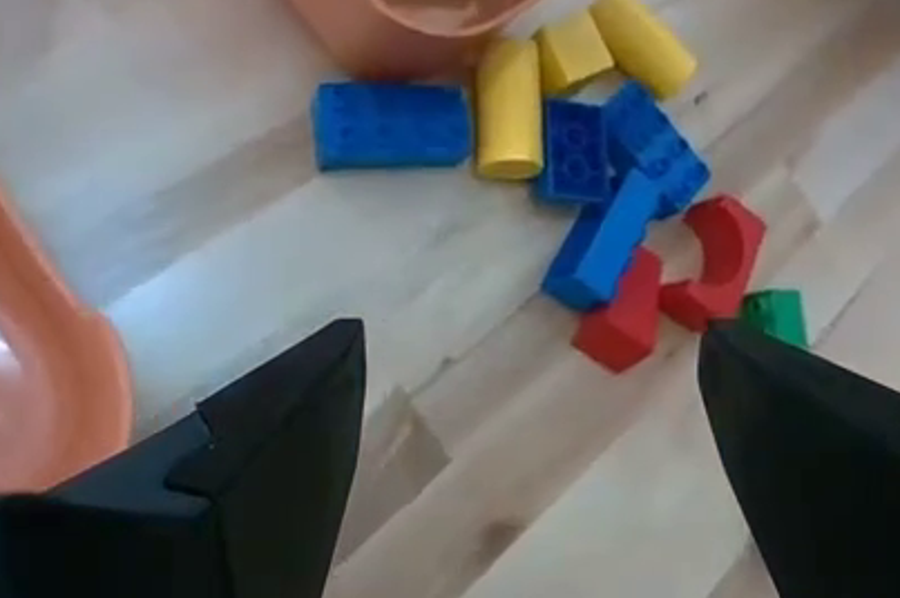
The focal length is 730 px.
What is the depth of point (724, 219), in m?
0.359
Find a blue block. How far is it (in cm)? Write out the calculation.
Position in the image: (391, 126)
Edge pixels: (314, 127), (470, 121)
Span in pixels = sqrt((470 - 314)^2 + (127 - 121)^2) = 156 px
Real span: about 6.8 cm
Distance = focal length * real span / span in pixels = 730 * 6.8 / 156 = 31.8 cm
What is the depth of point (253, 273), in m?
0.288
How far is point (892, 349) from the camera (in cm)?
42.1
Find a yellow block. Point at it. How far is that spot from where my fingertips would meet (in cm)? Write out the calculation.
Where the fingertips would meet: pixel (531, 360), depth: about 11.0 cm
Yellow block: pixel (653, 59), depth: about 36.5 cm
Ahead = object depth - fingertip depth = 36.5 - 11.0 = 25.5 cm
Right of the fingertips: about 8.5 cm
Down from the fingertips: about -10.7 cm
Straight-line distance = sqrt(ahead^2 + right^2 + down^2) = sqrt(25.5^2 + 8.5^2 + (-10.7)^2) = 28.9 cm
